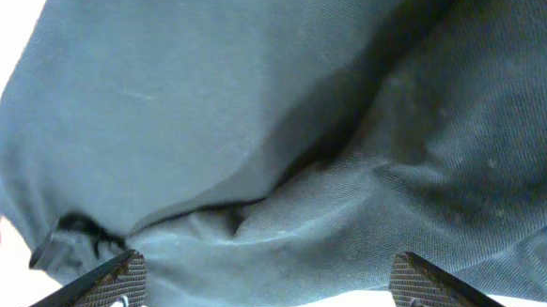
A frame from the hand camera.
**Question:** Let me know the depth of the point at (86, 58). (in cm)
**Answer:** about 18.2 cm

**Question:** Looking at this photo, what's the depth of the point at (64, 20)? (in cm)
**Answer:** about 17.1 cm

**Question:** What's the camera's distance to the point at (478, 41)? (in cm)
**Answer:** about 10.1 cm

